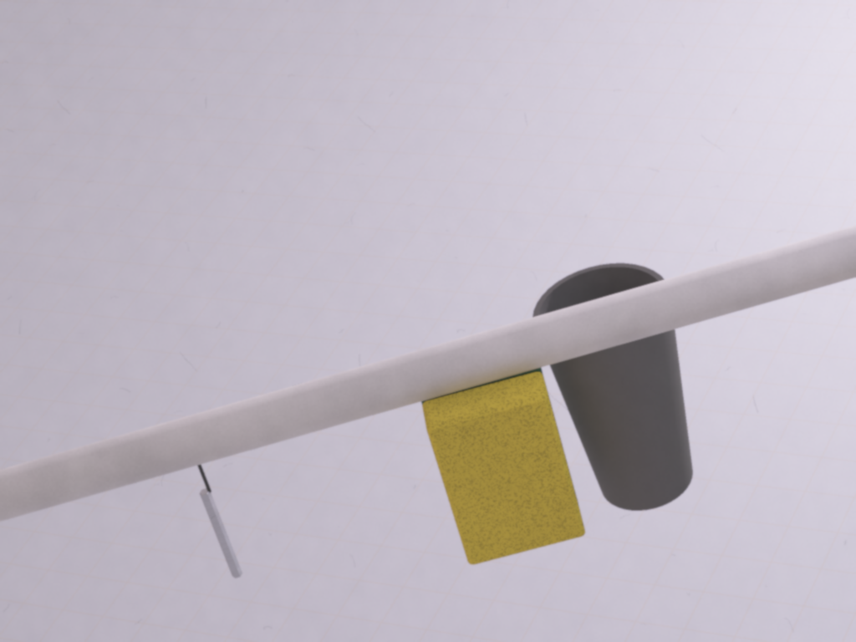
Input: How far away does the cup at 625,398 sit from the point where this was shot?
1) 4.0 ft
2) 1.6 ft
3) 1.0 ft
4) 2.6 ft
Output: 1
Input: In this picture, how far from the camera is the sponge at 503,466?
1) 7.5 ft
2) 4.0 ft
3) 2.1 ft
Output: 2
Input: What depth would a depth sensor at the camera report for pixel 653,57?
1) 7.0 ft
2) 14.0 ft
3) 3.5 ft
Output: 1
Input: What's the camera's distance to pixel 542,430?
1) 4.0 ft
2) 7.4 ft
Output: 1
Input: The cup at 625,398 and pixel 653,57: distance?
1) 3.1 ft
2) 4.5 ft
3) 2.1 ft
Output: 1
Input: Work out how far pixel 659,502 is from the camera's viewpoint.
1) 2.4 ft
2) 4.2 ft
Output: 2
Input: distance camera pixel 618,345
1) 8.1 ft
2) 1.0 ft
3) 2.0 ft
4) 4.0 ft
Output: 4
